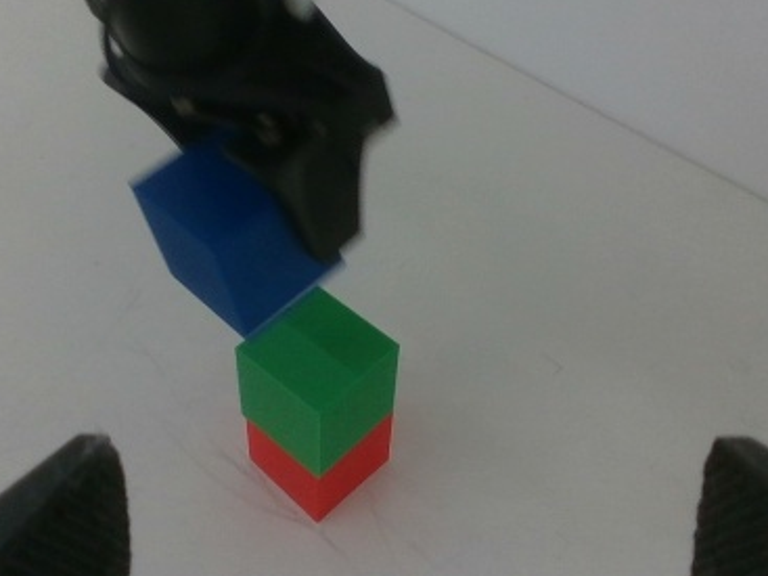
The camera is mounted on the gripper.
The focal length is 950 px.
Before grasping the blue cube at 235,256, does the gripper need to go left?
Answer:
yes
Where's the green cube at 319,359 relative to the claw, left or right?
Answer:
left
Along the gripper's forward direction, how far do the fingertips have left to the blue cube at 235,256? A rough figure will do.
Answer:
21 centimeters
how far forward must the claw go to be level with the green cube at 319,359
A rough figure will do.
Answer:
26 centimeters
